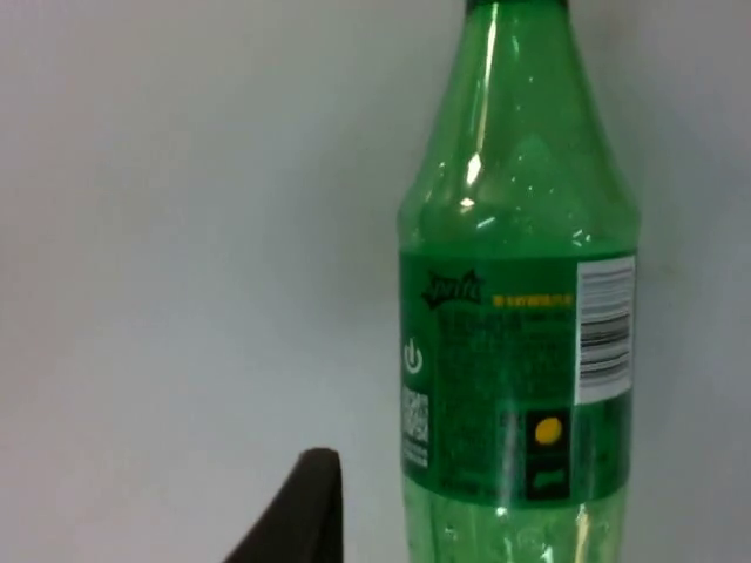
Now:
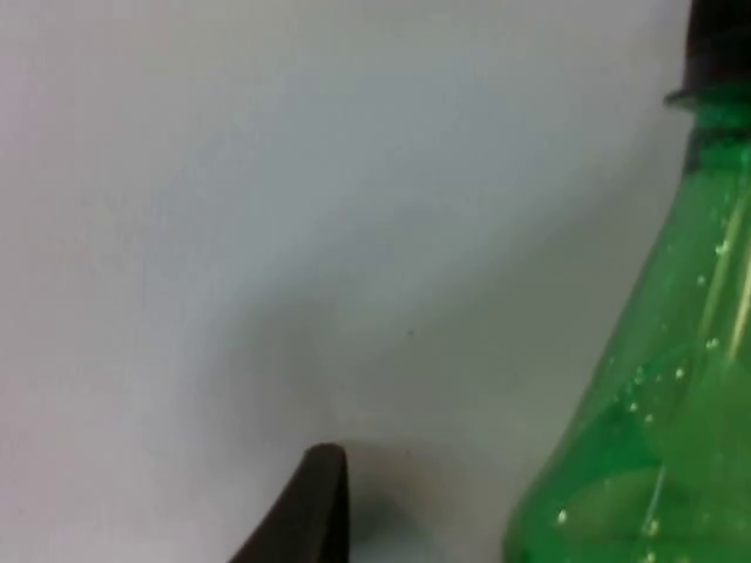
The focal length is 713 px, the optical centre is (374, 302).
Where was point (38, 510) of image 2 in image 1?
[164, 253]
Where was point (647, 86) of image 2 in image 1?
out of view
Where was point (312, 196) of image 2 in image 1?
[294, 69]
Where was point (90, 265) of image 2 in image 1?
[183, 116]
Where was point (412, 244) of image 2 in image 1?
[349, 91]
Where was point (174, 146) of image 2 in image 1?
[221, 48]
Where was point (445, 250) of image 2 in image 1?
[366, 93]
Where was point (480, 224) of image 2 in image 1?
[384, 77]
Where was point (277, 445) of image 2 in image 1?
[287, 209]
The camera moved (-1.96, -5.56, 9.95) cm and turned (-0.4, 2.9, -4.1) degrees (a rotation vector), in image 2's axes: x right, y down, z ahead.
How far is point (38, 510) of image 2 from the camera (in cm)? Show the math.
Match in image 1: (164, 253)
Lens distortion: small
With the camera's turn undone = (164, 253) rotated by (0.4, -2.9, 4.1) degrees = (128, 231)
Parallax in y = 231 − 510 = -279 px
Pixels from centre = 231 − 302 = -71 px
Depth = (focal length × move down − pixels from centre × move ahead) / parallax = (713 × (-5.56) − (-71) × 9.95) / (-279) = (-3964.28 − (-706.45)) / (-279) = -3257.83 / (-279) = 11.7 cm
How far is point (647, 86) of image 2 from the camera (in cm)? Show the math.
Match in image 1: out of view, so can't triangulate
Depth by eye ≈ 10.9 cm
